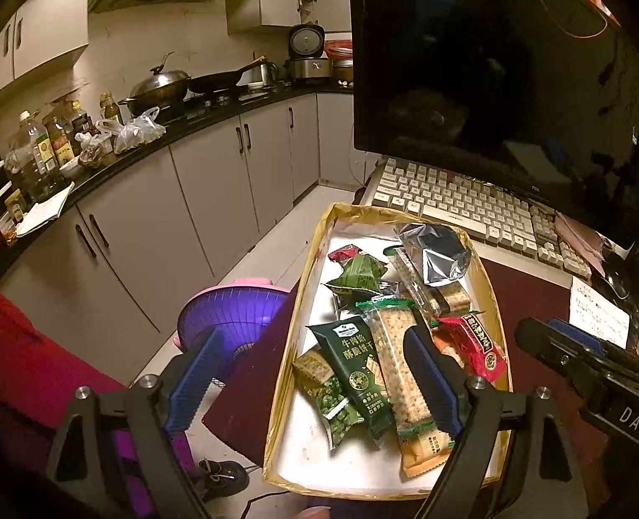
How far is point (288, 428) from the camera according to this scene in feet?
0.531

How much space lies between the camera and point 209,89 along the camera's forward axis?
0.981m

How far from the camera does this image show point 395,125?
1.253 feet

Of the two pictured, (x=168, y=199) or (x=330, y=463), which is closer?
(x=330, y=463)

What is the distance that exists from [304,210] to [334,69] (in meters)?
0.990

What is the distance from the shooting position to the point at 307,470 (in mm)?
139

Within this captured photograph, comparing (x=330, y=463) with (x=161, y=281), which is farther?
(x=161, y=281)

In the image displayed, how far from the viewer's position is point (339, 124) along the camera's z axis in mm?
1490

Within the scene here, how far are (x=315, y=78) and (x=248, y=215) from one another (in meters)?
0.991

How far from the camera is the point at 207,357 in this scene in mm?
90

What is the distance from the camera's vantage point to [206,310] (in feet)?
1.440

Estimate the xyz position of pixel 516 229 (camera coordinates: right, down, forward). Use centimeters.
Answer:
(30.5, -4.7, 31.3)

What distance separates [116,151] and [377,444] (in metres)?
0.917

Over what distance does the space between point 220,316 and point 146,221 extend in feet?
1.784

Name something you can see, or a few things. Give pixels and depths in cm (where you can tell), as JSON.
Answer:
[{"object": "dark green biscuit packet", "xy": [353, 358], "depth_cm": 16.6}, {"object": "shallow gold-edged box", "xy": [311, 278], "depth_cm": 23.2}, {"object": "long clear cracker sleeve", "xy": [395, 362]}, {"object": "dark monitor", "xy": [483, 68]}]

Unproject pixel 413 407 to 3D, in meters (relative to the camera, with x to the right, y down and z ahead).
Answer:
(0.057, 0.089, 0.130)

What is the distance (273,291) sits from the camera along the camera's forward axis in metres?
0.430
